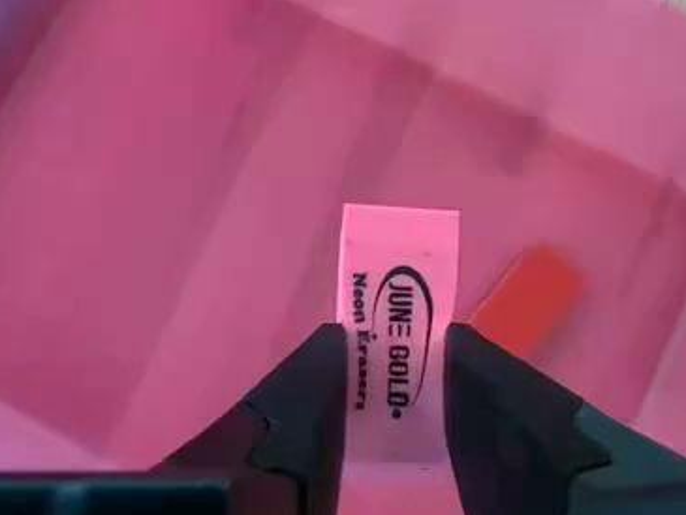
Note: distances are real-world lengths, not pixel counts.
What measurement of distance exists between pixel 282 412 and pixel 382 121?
0.147 meters

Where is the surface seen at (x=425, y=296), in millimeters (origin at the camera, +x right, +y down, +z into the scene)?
(14, 6, 103)

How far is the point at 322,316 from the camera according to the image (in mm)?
194

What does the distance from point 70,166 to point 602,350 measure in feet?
0.600

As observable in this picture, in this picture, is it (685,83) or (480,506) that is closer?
(480,506)

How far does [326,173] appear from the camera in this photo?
0.200m

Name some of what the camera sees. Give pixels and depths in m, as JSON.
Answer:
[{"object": "pink eraser", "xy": [401, 312], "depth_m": 0.102}, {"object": "red eraser", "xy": [530, 297], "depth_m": 0.189}]

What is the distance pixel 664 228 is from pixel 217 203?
146mm

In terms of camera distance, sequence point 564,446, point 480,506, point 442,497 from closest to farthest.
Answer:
point 564,446, point 480,506, point 442,497

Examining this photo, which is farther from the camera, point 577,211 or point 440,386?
point 577,211

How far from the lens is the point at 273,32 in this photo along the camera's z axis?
0.206 metres

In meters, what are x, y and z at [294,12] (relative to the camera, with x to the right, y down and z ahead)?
(-0.017, -0.084, 0.207)

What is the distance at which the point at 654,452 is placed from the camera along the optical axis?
2.49 inches

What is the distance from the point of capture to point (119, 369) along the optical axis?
193 mm

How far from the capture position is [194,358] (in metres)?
0.192

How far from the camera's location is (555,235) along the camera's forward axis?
0.198 metres

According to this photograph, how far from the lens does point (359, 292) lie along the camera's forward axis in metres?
0.103

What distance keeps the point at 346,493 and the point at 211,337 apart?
0.064 meters
